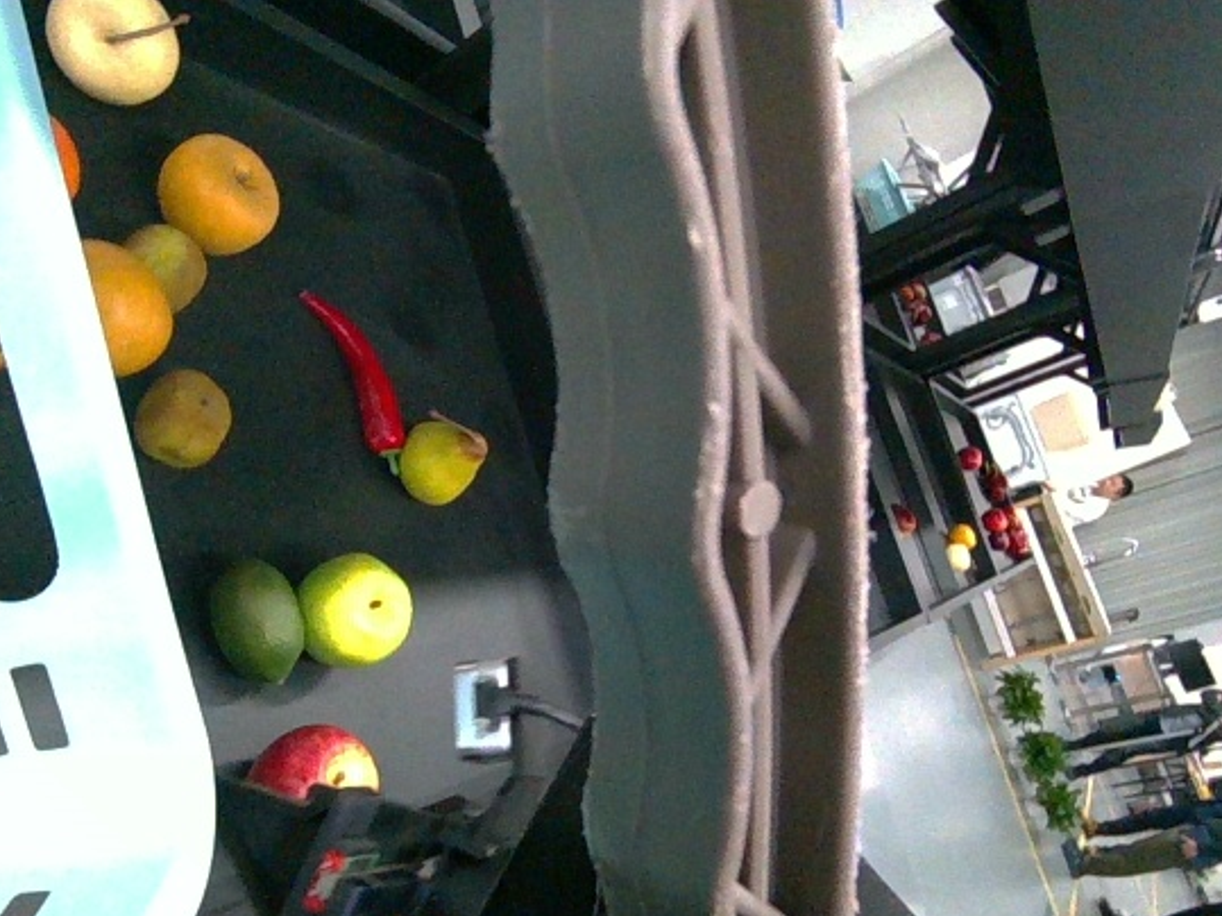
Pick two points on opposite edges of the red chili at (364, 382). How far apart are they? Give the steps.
Actual span ≈ 13.0 cm
Edges: (328, 302), (396, 451)
Span in pixels = sqrt((396 - 328)^2 + (451 - 302)^2) = 164 px
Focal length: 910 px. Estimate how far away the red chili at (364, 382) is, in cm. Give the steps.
Distance from the camera = focal length * actual span / span in pixels = 910 * 13.0 / 164 = 72.1 cm
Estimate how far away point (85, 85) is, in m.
0.58
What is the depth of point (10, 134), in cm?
18.9
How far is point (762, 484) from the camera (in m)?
0.06
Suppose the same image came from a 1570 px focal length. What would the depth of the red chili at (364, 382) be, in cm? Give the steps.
Distance from the camera = focal length * actual span / span in pixels = 1570 * 13.0 / 164 = 124.5 cm
